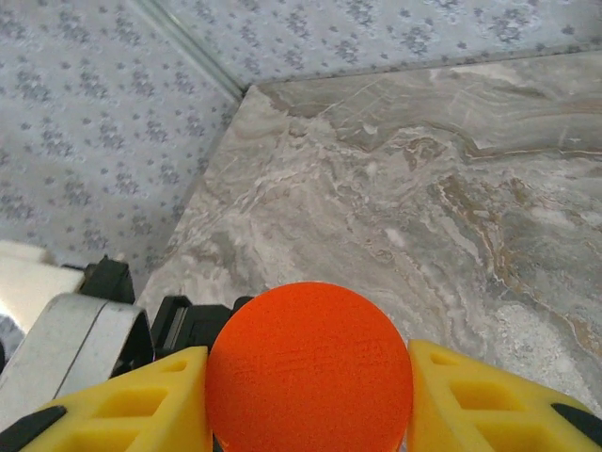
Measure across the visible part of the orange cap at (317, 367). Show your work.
Real span ~ 4.6 cm
Endpoints: (207, 367), (410, 367)
Span in pixels = 410 - 207 = 203 px
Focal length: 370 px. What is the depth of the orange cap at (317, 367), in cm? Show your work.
Depth = focal length * real span / span in pixels = 370 * 4.6 / 203 = 8.4 cm
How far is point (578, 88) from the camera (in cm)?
38.9
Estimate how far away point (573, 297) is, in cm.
31.7
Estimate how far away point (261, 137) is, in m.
0.673
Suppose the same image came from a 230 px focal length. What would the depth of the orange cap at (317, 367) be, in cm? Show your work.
Depth = focal length * real span / span in pixels = 230 * 4.6 / 203 = 5.2 cm
